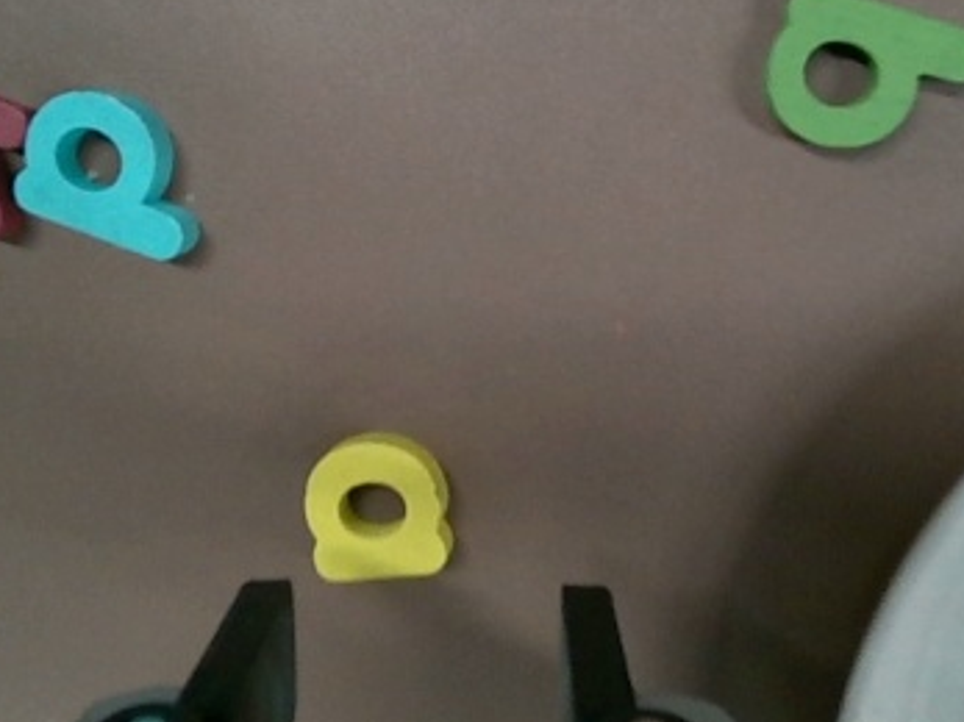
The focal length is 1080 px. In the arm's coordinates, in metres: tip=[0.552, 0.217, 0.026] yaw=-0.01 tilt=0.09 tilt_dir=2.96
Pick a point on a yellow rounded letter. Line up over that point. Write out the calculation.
Yellow rounded letter: pixel (379, 506)
Where the gripper would land: (456, 566)
Gap right in the image ≈ -0.014 m
Gap up in the image ≈ 0.011 m
Image right, in the arm's axes = (cos(yaw), sin(yaw)) = (cos(-0.01), sin(-0.01)) = (1.000, -0.010)
Image up, in the arm's axes = (-sin(yaw), cos(yaw)) = (0.010, 1.000)
Move = gap right · image right + gap up · image up = -0.014 · (1.000, -0.010) + 0.011 · (0.010, 1.000) = (-0.014, 0.011) m
New position = tip + move = (0.552, 0.217) + (-0.014, 0.011) = (0.538, 0.228) m
Distance to move = √((-0.014)² + 0.011²) = 0.018 m
Lined up already (within 0.02 m)? 0.018 < 0.02, so yes
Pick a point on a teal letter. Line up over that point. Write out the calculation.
Teal letter: pixel (109, 176)
Where the gripper would land: (456, 566)
Gap right in the image ≈ -0.062 m
Gap up in the image ≈ 0.072 m
Image right, in the arm's axes = (cos(yaw), sin(yaw)) = (cos(-0.01), sin(-0.01)) = (1.000, -0.010)
Image up, in the arm's axes = (-sin(yaw), cos(yaw)) = (0.010, 1.000)
Move = gap right · image right + gap up · image up = -0.062 · (1.000, -0.010) + 0.072 · (0.010, 1.000) = (-0.061, 0.073) m
New position = tip + move = (0.552, 0.217) + (-0.061, 0.073) = (0.491, 0.290) m
Distance to move = √((-0.061)² + 0.073²) = 0.095 m
Lined up already (within 0.02 m)? 0.095 ≥ 0.02, so no
